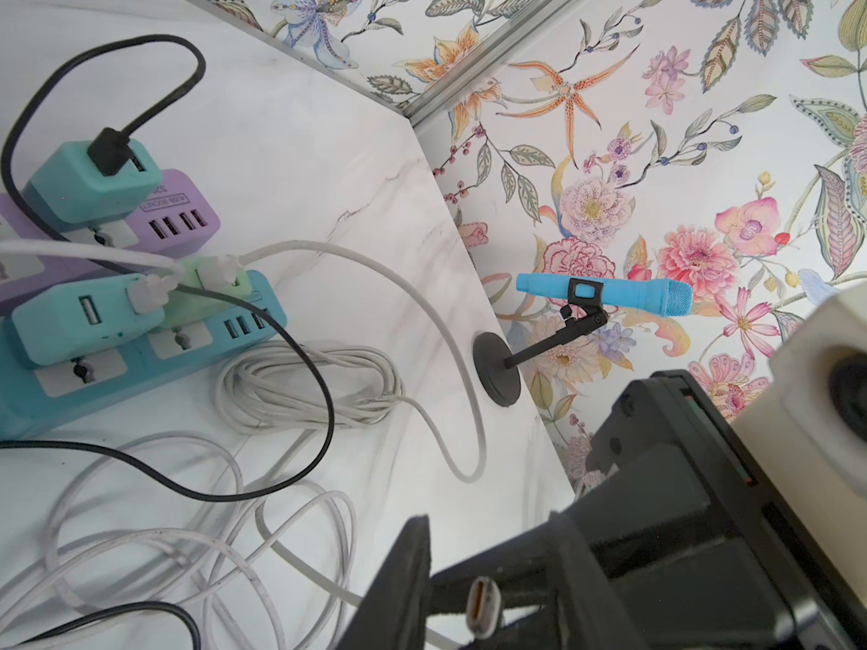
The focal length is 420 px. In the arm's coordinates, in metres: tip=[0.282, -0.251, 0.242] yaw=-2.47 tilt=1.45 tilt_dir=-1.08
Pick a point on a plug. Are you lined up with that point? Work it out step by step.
Plug: at (484, 607)
Going straight down, the gripper lands at: (491, 539)
Gap right in the image ≈ 0.008 m
Gap up in the image ≈ -0.009 m
Image right, in the arm's axes = (cos(yaw), sin(yaw)) = (cos(-2.47), sin(-2.47)) = (-0.783, -0.622)
Image up, in the arm's axes = (-sin(yaw), cos(yaw)) = (0.622, -0.783)
Move = gap right * image right + gap up * image up = 0.008 * (-0.783, -0.622) + (-0.009) * (0.622, -0.783) = (-0.012, 0.002) m
Target = tip + move = (0.282, -0.251) + (-0.012, 0.002) = (0.270, -0.249) m
Distance to move = sqrt((-0.012)^2 + 0.002^2) = 0.012 m
Lined up (within 0.02 m)? 0.012 < 0.02, so yes
